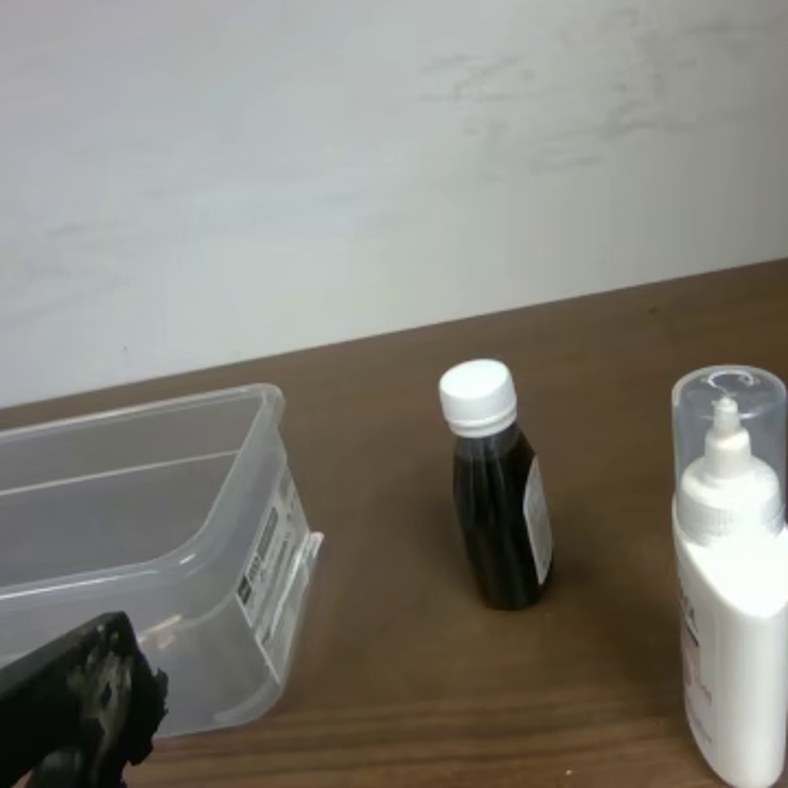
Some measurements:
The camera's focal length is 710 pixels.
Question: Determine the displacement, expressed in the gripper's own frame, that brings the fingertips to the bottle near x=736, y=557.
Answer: right: 6.8 centimeters, down: 4.8 centimeters, forward: 8.3 centimeters

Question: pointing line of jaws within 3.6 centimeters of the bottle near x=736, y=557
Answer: no

